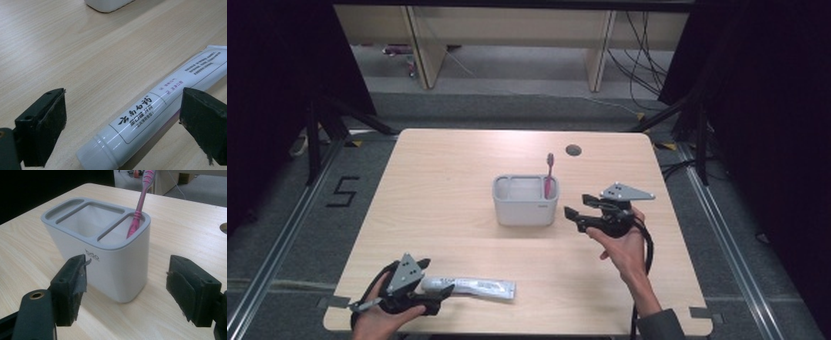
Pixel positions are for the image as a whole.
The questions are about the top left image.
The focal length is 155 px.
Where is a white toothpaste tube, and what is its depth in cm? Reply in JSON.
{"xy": [159, 109], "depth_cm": 11.9}
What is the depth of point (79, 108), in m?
0.150
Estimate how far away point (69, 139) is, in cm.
13.3
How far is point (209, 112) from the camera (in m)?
0.071
